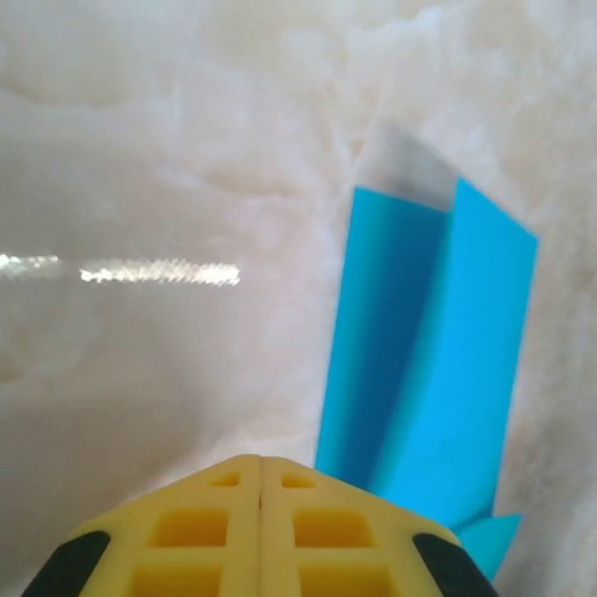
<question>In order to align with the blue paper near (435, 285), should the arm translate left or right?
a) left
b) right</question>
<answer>b</answer>
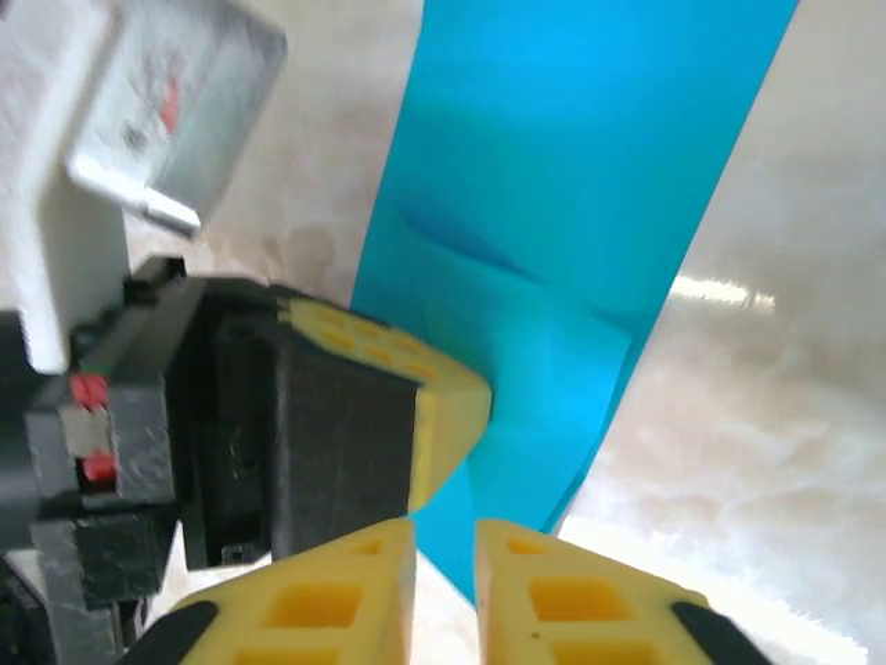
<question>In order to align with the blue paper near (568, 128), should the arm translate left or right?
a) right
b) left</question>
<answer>a</answer>
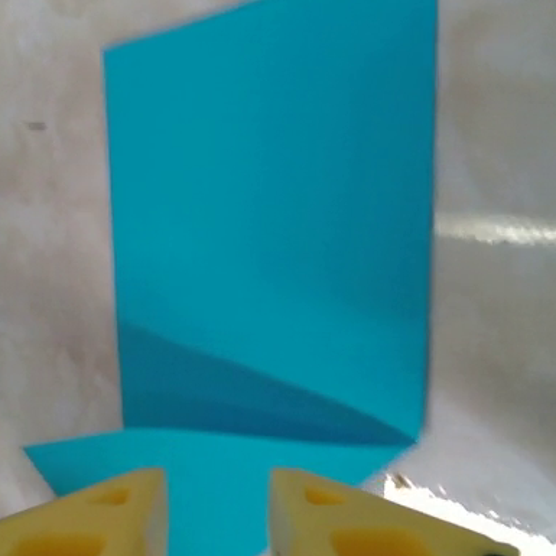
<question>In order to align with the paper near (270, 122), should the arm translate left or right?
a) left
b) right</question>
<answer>b</answer>
